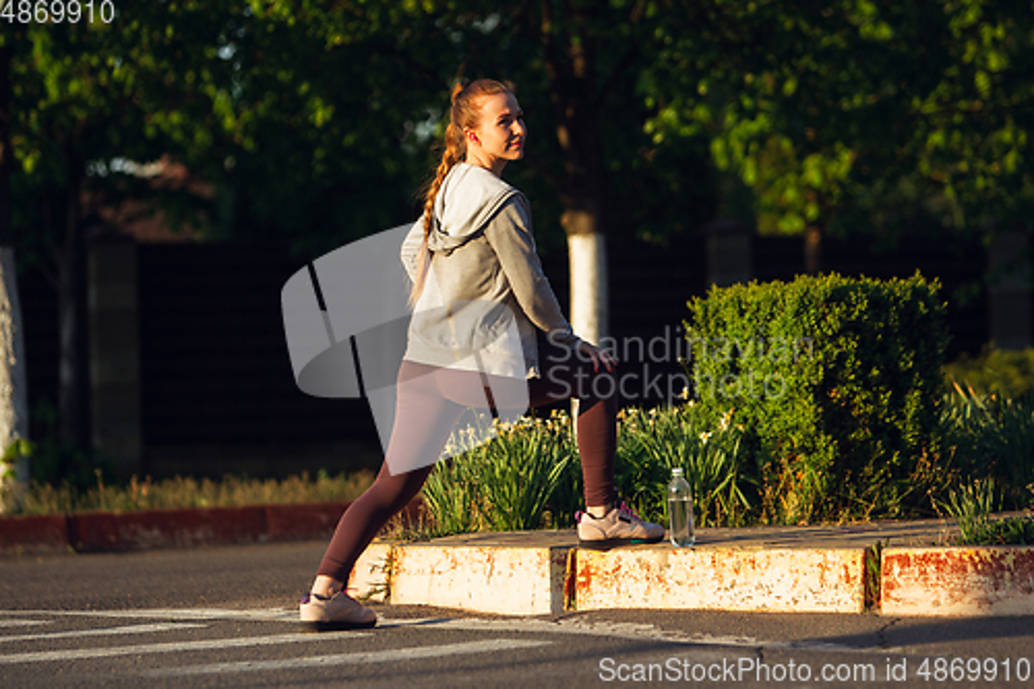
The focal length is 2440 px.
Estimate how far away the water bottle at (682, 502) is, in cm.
1021.9
